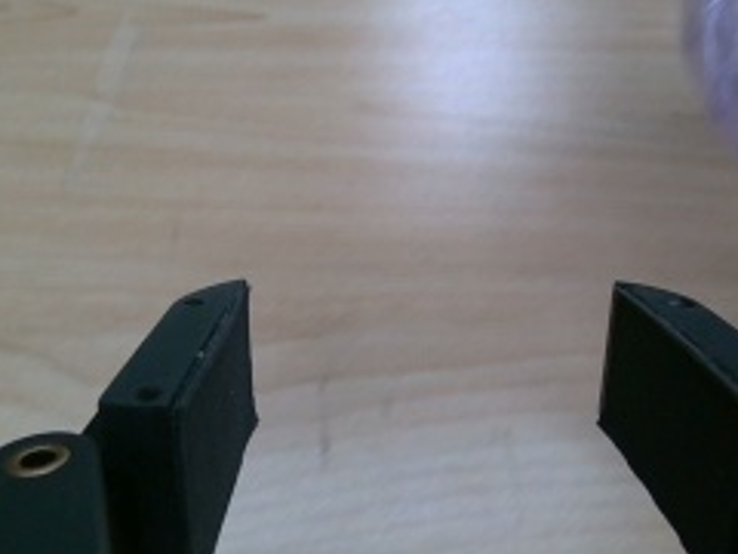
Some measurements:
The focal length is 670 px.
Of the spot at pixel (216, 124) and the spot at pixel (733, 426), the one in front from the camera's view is the spot at pixel (733, 426).
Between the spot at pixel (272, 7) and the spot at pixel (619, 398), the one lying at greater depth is the spot at pixel (272, 7).
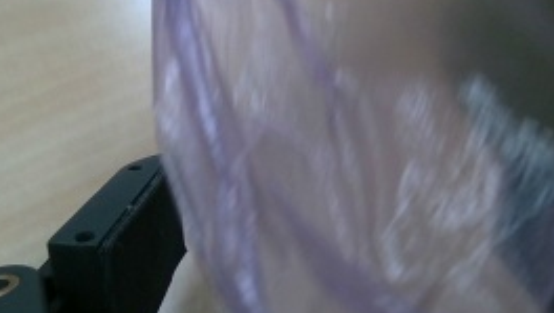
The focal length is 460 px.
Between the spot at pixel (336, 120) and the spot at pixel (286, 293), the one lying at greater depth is the spot at pixel (336, 120).
